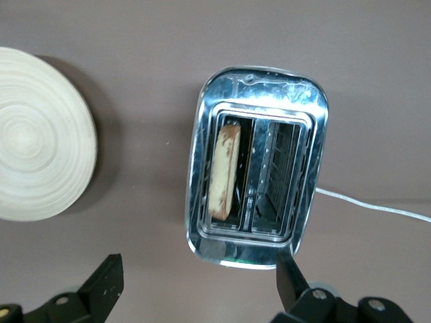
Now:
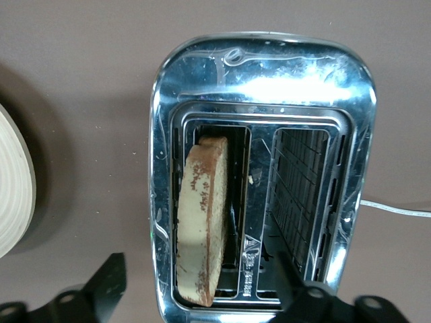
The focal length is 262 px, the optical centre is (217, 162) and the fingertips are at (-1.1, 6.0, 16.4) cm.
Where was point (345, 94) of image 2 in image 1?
[310, 105]
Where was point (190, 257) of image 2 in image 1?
[218, 181]
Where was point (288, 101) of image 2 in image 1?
[278, 106]
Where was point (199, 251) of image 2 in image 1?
[223, 178]
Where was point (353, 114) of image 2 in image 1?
[315, 117]
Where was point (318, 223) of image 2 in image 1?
[293, 182]
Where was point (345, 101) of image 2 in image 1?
[310, 109]
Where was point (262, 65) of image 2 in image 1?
[264, 85]
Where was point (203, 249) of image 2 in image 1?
[226, 178]
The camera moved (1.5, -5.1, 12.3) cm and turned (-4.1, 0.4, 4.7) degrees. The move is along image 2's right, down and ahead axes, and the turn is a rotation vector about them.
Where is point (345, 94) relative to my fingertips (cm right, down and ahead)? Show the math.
In image 1: (310, 105)
Lens distortion: small
Without the rotation = (310, 105) rotated by (4.1, -0.4, -4.7) degrees = (304, 78)
Shift in x = 304 − 345 = -41 px
Pixels from centre = 304 − 217 = 87 px
Depth = (focal length × move right − pixels from centre × move ahead) / shift = (262 × 1.5 − 87 × 12.3) / (-41) = (393 − 1070.1) / (-41) = -677.1 / (-41) = 16.5 cm
Right of the camera = (x − centre x) × depth / focal length = (345 − 217) × 16.5 / 262 = 8.1 cm
Down from the camera = (y − centre y) × depth / focal length = (94 − 162) × 16.5 / 262 = -4.3 cm
From the fingertips = (right, down, depth) − fingertips = (8.1, -4.3, 16.5) − (-1.1, 6.0, 16.4) = (9.2, -10.3, 0.1) cm
If I closed now, would that point be between the fingertips? no
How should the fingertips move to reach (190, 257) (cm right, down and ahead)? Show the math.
In image 1: (218, 181)
Lens distortion: small
Without the rotation = (218, 181) rotated by (4.1, -0.4, -4.7) degrees = (217, 162)
Shift in y = 162 − 257 = -95 px
Pixels from centre = 162 − 162 = 0 px
Depth = (focal length × move down − pixels from centre × move ahead) / shift = (262 × (-5.1) − 0 × 12.3) / (-95) = (-1336.2 − 0) / (-95) = -1336.2 / (-95) = 14.1 cm
Right of the camera = (x − centre x) × depth / focal length = (190 − 217) × 14.1 / 262 = -1.5 cm
Down from the camera = (y − centre y) × depth / focal length = (257 − 162) × 14.1 / 262 = 5.1 cm
From the fingertips = (right, down, depth) − fingertips = (-1.5, 5.1, 14.1) − (-1.1, 6.0, 16.4) = (-0.4, -0.9, -2.3) cm
If I closed now, would that point be between the fingertips? maybe
